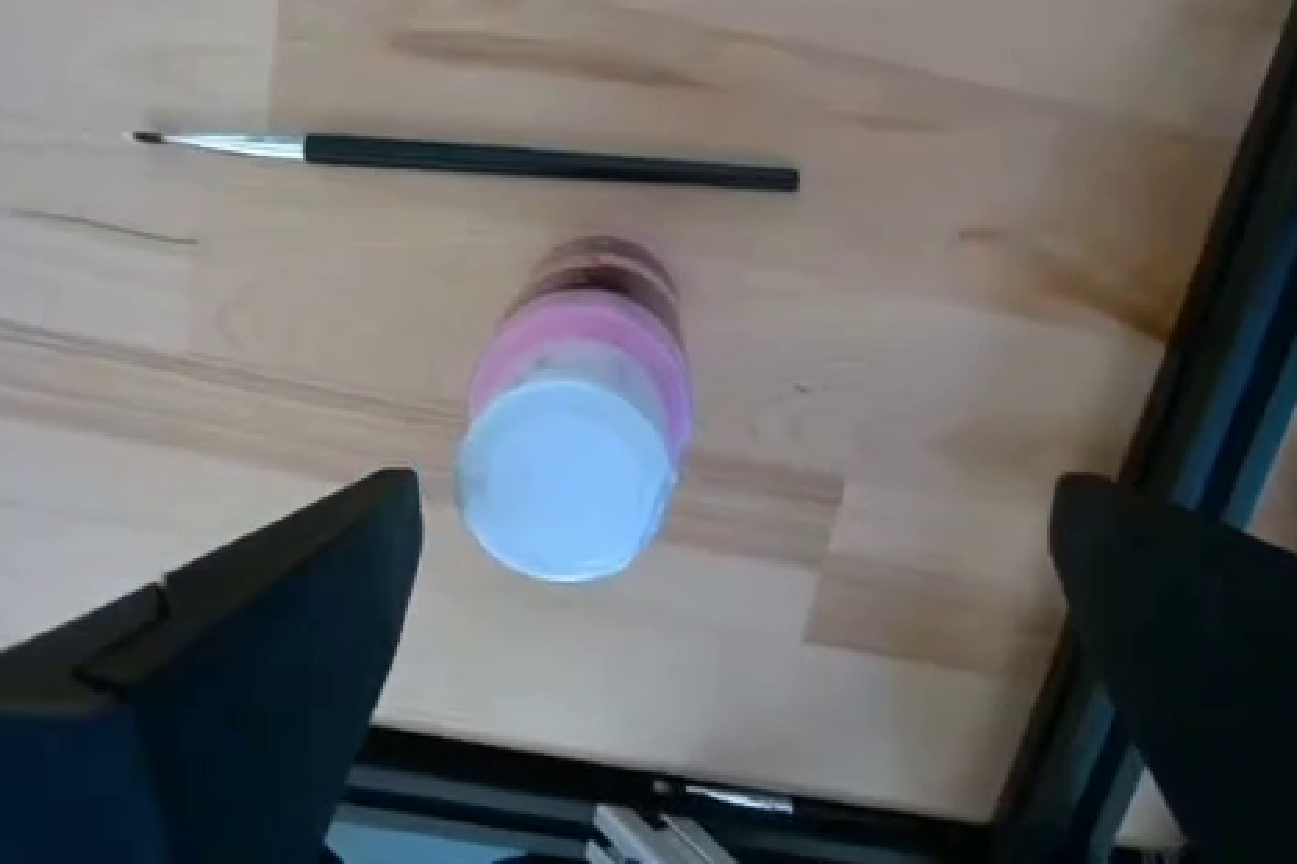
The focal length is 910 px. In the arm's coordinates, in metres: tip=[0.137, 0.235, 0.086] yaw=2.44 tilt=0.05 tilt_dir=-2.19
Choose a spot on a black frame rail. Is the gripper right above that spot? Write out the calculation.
Black frame rail: pixel (1281, 340)
Where the gripper would land: (712, 304)
Error right in the picture ≈ 0.118 m
Error up in the picture ≈ -0.001 m
Picture right, in the arm's axes = (cos(yaw), sin(yaw)) = (cos(2.44), sin(2.44)) = (-0.764, 0.645)
Picture up, in the arm's axes = (-sin(yaw), cos(yaw)) = (-0.645, -0.764)
Move = error right · picture right + error up · picture up = 0.118 · (-0.764, 0.645) + (-0.001) · (-0.645, -0.764) = (-0.090, 0.077) m
New position = tip + move = (0.137, 0.235) + (-0.090, 0.077) = (0.047, 0.312) m
Length of the move = √((-0.090)² + 0.077²) = 0.118 m
Lined up (within 0.02 m)? 0.118 ≥ 0.02, so no
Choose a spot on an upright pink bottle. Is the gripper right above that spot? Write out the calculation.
Upright pink bottle: pixel (570, 432)
Where the gripper would land: (712, 304)
Error right in the picture ≈ -0.022 m
Error up in the picture ≈ 0.010 m, after correcting for the viewing angle (in raw pixels, the point is below the landing spot)
Picture right, in the arm's axes = (cos(yaw), sin(yaw)) = (cos(2.44), sin(2.44)) = (-0.764, 0.645)
Picture up, in the arm's axes = (-sin(yaw), cos(yaw)) = (-0.645, -0.764)
Move = error right · picture right + error up · picture up = -0.022 · (-0.764, 0.645) + 0.010 · (-0.645, -0.764) = (0.010, -0.022) m
New position = tip + move = (0.137, 0.235) + (0.010, -0.022) = (0.147, 0.213) m
Length of the move = √(0.010² + (-0.022)²) = 0.024 m
Lined up (within 0.02 m)? 0.024 ≥ 0.02, so no
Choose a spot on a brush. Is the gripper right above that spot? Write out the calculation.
Brush: pixel (473, 156)
Where the gripper would land: (712, 304)
Error right in the picture ≈ -0.051 m
Error up in the picture ≈ 0.034 m
Picture right, in the arm's axes = (cos(yaw), sin(yaw)) = (cos(2.44), sin(2.44)) = (-0.764, 0.645)
Picture up, in the arm's axes = (-sin(yaw), cos(yaw)) = (-0.645, -0.764)
Move = error right · picture right + error up · picture up = -0.051 · (-0.764, 0.645) + 0.034 · (-0.645, -0.764) = (0.017, -0.059) m
New position = tip + move = (0.137, 0.235) + (0.017, -0.059) = (0.154, 0.176) m
Length of the move = √(0.017² + (-0.059)²) = 0.061 m
Lined up (within 0.02 m)? 0.061 ≥ 0.02, so no
